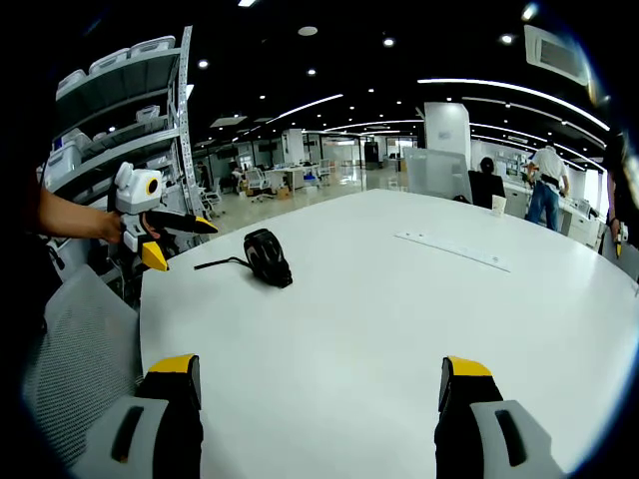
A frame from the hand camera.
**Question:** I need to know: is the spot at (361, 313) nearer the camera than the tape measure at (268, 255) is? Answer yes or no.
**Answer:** Yes

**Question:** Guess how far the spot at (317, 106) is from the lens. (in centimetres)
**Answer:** 457.8

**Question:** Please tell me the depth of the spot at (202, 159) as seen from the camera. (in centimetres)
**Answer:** 493.5

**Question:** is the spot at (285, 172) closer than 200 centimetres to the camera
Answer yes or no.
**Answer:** No

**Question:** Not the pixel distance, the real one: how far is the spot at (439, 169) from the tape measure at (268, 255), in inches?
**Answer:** 49.5

